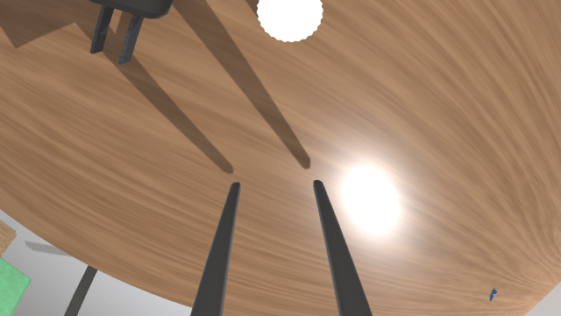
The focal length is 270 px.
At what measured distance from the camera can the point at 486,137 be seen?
0.10m

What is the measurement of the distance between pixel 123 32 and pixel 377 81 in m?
0.10

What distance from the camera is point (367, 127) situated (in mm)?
100

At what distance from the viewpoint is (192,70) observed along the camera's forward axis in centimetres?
8.6

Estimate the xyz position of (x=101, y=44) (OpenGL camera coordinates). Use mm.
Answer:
(-62, 39, -71)

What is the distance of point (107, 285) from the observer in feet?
4.00

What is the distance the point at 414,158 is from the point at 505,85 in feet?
0.20

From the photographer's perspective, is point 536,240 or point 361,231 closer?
point 361,231

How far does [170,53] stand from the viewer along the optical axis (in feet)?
0.27

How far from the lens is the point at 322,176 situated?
110 millimetres

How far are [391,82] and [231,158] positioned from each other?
68 millimetres

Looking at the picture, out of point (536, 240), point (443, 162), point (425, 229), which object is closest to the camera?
point (443, 162)

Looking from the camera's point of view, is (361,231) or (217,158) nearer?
(217,158)

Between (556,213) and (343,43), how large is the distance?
0.870ft

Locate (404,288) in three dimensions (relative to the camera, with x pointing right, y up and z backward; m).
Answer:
(0.090, -0.095, -0.162)

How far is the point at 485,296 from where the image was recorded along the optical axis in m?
0.20

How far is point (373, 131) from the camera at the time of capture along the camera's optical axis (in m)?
0.10
